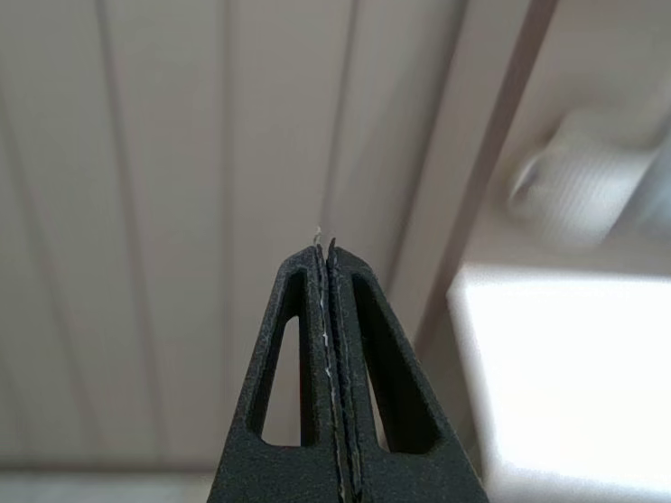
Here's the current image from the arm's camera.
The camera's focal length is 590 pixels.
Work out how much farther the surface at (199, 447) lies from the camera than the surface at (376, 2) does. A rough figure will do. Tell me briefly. About 0.51 m.
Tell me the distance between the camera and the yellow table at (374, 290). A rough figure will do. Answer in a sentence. This image doesn't seem to have a yellow table in it.
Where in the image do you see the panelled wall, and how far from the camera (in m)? (54, 181), 0.70 m
